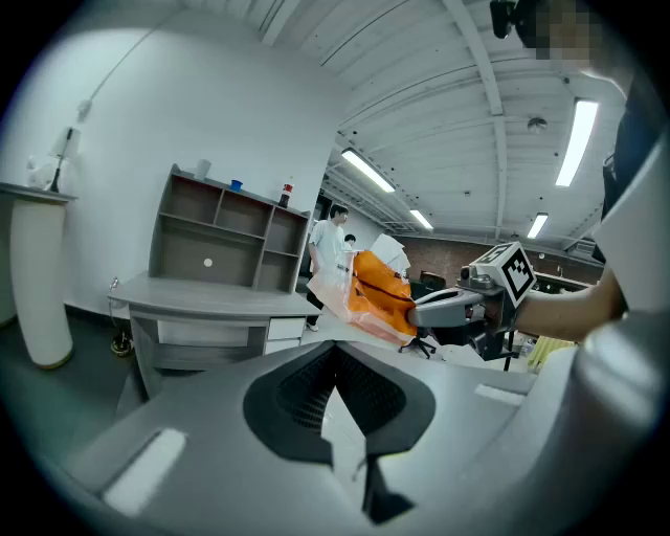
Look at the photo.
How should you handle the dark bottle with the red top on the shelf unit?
Grip it gently around its body and keep it upright so it doesn't tip over.

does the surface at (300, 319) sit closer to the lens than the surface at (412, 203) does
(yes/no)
yes

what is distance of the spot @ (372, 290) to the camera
0.22 metres

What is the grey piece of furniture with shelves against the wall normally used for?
Working at and storing things

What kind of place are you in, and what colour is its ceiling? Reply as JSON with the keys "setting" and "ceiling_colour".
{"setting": "large indoor workspace", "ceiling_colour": "white"}

